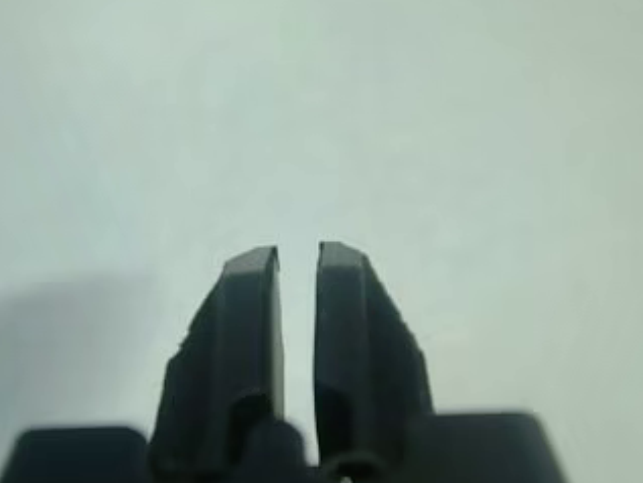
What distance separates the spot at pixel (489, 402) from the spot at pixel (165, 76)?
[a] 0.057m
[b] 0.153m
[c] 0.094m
[b] 0.153m
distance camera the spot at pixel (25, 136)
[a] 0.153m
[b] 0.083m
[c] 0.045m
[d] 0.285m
[a] 0.153m
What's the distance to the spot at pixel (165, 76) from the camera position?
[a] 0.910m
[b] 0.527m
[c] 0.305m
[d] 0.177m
[d] 0.177m
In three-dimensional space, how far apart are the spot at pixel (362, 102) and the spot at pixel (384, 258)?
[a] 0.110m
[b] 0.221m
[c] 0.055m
[c] 0.055m
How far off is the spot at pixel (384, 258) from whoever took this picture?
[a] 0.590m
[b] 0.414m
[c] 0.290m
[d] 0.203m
[d] 0.203m
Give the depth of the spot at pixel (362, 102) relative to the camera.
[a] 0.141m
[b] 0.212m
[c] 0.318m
[b] 0.212m
